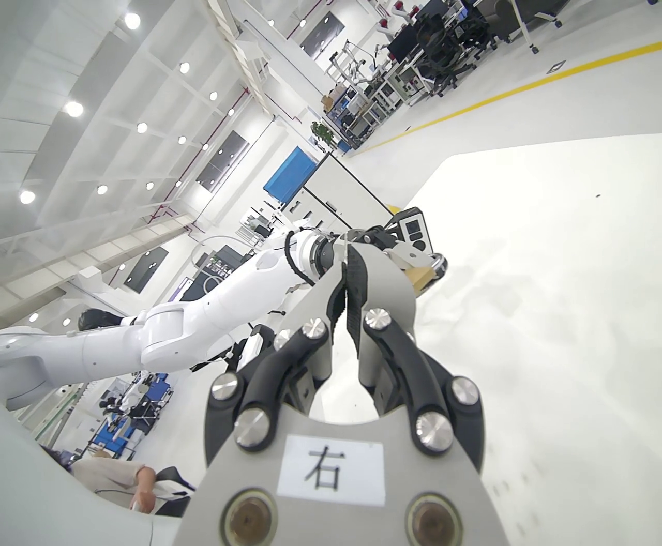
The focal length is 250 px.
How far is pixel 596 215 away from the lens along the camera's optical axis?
25.8 cm

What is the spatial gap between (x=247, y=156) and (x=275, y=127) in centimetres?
90.2

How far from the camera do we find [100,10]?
6.946ft

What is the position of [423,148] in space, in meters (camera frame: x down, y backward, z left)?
(-1.335, -2.984, -1.076)

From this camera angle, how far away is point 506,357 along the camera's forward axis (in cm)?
25.2

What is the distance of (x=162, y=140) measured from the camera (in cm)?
451.9

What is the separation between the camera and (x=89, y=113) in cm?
282.8

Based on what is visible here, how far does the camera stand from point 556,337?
0.23 meters

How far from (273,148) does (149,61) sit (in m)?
2.75

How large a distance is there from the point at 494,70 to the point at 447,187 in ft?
10.81

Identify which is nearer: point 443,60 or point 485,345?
point 485,345

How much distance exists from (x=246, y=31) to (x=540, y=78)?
446.5cm

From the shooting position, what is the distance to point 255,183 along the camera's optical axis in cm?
570.6

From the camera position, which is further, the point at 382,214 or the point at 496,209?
the point at 382,214

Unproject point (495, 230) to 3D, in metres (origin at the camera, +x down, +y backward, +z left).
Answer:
(-0.041, -0.364, -0.238)

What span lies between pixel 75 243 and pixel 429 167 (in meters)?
5.81

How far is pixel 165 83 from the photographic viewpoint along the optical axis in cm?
371.0

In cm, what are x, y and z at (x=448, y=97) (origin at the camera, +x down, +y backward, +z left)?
(-220.1, -334.2, -155.0)

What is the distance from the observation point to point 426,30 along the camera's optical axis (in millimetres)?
3303

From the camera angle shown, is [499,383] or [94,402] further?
[94,402]

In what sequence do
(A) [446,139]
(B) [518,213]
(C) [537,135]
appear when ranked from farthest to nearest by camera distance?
1. (A) [446,139]
2. (C) [537,135]
3. (B) [518,213]

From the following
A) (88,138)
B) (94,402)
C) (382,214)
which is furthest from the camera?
(94,402)

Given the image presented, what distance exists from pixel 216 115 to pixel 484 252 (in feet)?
21.87
